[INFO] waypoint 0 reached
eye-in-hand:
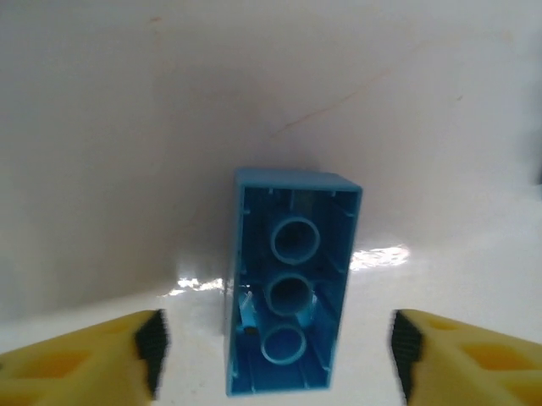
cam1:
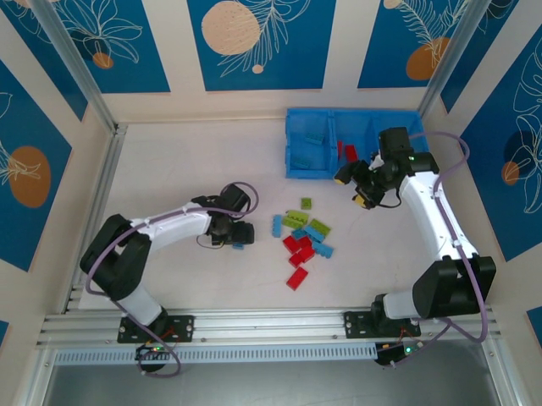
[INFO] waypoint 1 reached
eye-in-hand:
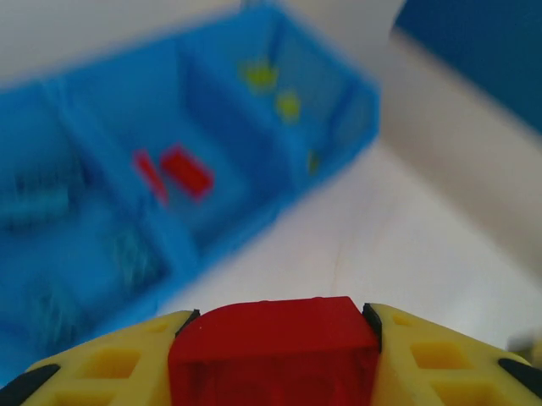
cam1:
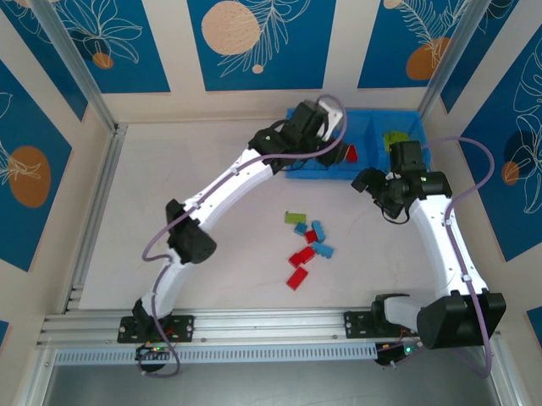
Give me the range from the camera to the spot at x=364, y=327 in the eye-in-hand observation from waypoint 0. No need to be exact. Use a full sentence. Relative to the camera, the spot at x=364, y=327 in the eye-in-hand observation from waypoint 0 sits at a depth of 0.13 m.
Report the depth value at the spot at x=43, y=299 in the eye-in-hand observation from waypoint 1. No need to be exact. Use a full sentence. In camera coordinates, the spot at x=43, y=299 in the eye-in-hand observation from waypoint 1 has a depth of 0.30 m.
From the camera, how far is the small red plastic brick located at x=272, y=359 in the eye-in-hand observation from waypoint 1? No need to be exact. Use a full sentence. Along the camera's viewing axis, the small red plastic brick located at x=272, y=359 in the eye-in-hand observation from waypoint 1 is 0.07 m out.
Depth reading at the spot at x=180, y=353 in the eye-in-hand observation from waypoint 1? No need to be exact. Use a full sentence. The depth of the spot at x=180, y=353 in the eye-in-hand observation from waypoint 1 is 0.07 m.
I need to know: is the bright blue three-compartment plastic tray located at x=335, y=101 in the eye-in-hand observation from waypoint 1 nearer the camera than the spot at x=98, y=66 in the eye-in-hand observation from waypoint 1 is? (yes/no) no
